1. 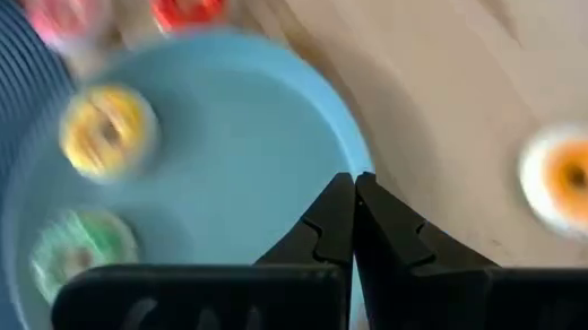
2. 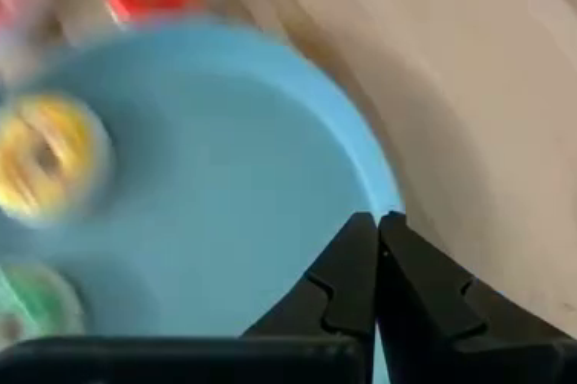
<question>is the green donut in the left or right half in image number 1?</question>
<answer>Left.</answer>
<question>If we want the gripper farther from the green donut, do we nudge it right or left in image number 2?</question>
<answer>Right.</answer>
